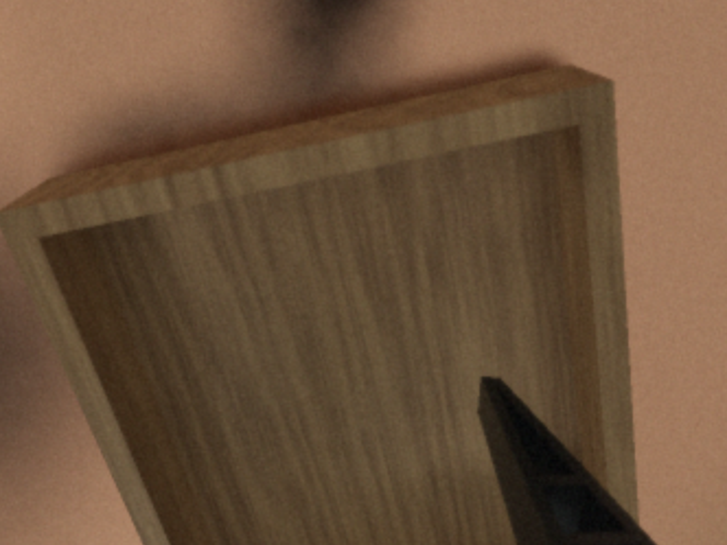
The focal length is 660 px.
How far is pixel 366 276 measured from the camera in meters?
0.131

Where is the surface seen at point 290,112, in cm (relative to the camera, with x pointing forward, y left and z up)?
(12.0, 1.4, 3.0)

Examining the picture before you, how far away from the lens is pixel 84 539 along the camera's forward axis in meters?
0.162

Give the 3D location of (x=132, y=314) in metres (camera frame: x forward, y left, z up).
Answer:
(0.133, 0.048, -0.009)

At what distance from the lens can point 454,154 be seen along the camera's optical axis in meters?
0.121

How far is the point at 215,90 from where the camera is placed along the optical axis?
11.8 cm

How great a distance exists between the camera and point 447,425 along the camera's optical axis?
146 mm

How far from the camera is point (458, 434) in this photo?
0.147m

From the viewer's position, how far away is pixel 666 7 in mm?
114

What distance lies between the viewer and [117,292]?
13.1cm

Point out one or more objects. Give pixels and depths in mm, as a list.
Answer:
- tray (344, 364): 139 mm
